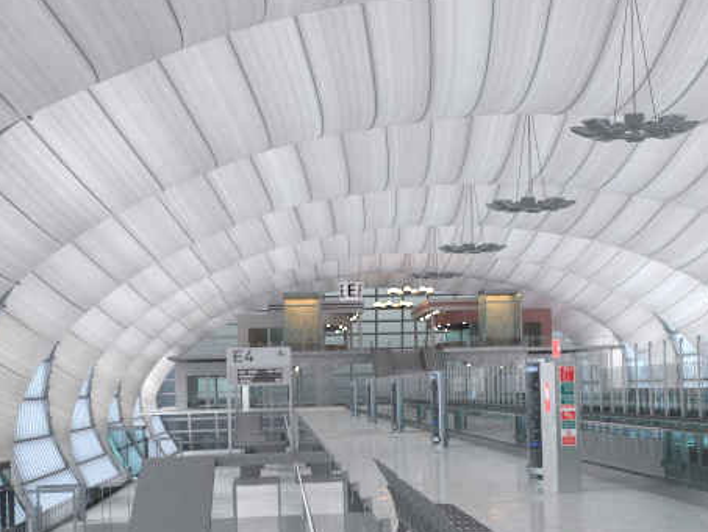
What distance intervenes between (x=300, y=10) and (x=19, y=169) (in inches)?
575

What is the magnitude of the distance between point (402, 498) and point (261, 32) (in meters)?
35.0

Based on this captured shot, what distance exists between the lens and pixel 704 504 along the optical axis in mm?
15939

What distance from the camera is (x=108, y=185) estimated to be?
48.4 meters

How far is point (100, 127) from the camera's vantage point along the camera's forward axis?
45754 millimetres

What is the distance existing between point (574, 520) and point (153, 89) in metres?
32.6

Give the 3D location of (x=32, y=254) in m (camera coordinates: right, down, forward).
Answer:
(-11.11, -0.35, 49.62)

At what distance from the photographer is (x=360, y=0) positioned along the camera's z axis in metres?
35.6

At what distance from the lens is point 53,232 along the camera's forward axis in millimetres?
49240

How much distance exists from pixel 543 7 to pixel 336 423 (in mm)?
23564

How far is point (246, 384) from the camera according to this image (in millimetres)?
34277

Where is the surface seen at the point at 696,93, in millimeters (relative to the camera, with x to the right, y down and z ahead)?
(12481, -6308, 50182)

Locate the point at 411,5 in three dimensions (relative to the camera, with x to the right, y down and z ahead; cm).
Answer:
(188, -820, 4459)

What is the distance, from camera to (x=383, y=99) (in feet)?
162

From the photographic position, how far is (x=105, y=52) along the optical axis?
105 feet

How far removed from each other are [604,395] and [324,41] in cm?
2095

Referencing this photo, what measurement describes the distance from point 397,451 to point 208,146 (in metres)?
19.3

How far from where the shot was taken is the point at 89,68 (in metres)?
32.5
